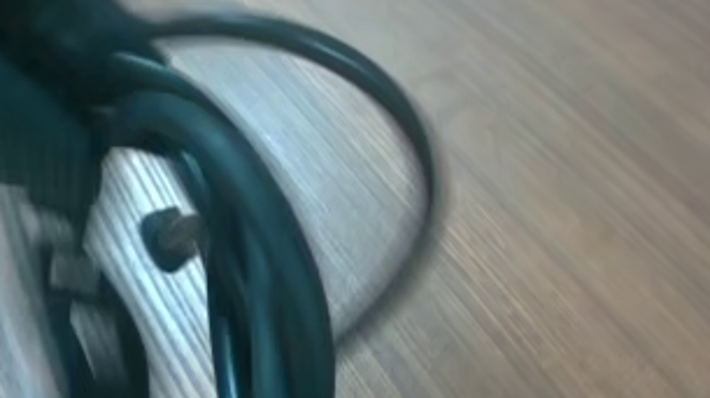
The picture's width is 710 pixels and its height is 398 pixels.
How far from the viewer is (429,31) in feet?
1.967

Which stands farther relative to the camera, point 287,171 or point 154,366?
point 287,171

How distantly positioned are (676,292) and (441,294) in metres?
0.142

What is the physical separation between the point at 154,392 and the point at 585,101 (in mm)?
363

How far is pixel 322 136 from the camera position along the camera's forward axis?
531 mm

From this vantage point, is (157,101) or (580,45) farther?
(580,45)

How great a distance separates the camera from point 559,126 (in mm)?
550

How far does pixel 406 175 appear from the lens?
1.692 ft

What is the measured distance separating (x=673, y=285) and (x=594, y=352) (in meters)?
0.073

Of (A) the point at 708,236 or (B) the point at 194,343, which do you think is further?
(A) the point at 708,236

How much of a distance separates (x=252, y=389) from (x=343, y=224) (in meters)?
0.409

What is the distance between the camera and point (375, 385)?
0.430m

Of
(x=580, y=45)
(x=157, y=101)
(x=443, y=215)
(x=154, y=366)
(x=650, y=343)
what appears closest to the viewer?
(x=157, y=101)

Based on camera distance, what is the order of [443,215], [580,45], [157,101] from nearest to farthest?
1. [157,101]
2. [443,215]
3. [580,45]

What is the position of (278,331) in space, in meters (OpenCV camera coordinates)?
(-0.009, 0.015, 0.084)

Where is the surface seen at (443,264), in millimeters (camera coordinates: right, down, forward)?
(53, 40, 478)

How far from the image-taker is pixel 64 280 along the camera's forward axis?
0.449 meters

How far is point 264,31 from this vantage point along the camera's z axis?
588mm

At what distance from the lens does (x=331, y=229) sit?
48.6cm

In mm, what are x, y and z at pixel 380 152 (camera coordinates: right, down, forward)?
(16, -32, 526)

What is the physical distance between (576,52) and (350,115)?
18.7 centimetres

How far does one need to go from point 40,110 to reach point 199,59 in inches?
19.37

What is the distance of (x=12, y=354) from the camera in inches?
16.61
